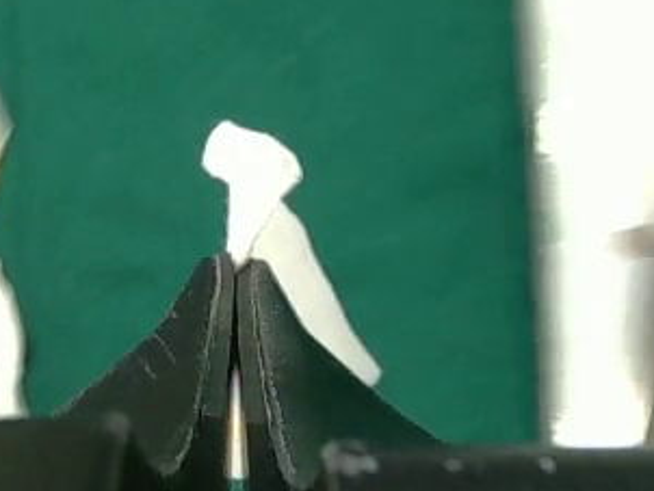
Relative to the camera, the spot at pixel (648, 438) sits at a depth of 36 millimeters.
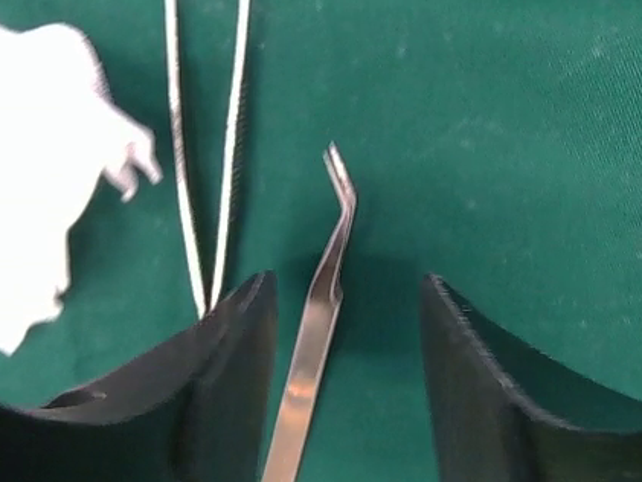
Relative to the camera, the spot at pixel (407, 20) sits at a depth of 139 millimeters.
